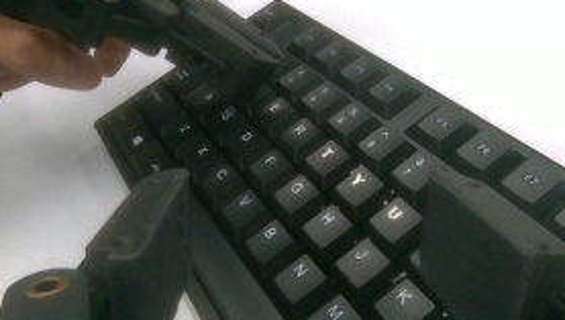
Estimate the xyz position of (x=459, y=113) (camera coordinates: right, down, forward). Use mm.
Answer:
(69, -18, 176)

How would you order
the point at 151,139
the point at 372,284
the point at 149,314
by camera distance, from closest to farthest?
the point at 149,314, the point at 372,284, the point at 151,139

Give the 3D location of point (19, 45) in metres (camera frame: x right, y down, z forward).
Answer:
(-0.099, -0.043, 0.163)

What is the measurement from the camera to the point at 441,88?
21.3 centimetres

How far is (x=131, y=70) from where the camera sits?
28.4 centimetres

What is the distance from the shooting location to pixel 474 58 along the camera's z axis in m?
0.22

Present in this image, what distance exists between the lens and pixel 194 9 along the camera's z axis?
0.580 ft

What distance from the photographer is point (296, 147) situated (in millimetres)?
184

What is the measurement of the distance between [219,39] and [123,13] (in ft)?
0.12

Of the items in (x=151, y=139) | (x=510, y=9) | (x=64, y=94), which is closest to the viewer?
(x=151, y=139)

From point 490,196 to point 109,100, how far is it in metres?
0.24

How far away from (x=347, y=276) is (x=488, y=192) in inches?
2.56

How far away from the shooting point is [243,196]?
6.89 inches

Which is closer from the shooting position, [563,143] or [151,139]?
[563,143]

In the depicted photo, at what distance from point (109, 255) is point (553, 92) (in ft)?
0.66

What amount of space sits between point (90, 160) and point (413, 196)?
17.4cm

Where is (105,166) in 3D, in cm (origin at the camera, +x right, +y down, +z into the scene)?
(-9.6, 0.3, 23.5)

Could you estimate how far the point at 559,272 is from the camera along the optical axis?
0.234 ft

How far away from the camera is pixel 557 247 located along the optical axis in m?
0.07

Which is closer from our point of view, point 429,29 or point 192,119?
point 192,119

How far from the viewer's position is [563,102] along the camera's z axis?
0.19 metres

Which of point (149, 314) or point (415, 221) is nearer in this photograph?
point (149, 314)

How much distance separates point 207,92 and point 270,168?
6.3 cm
